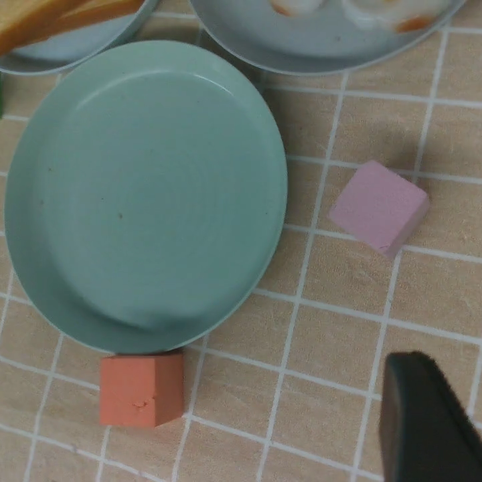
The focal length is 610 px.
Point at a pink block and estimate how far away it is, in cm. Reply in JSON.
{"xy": [377, 211], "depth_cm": 29.1}
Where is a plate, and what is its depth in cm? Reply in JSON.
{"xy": [146, 193], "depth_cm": 37.3}
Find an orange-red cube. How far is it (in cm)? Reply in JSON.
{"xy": [140, 377], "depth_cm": 32.4}
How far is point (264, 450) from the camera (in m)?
0.33
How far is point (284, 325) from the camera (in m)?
0.34
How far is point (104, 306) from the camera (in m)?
0.37
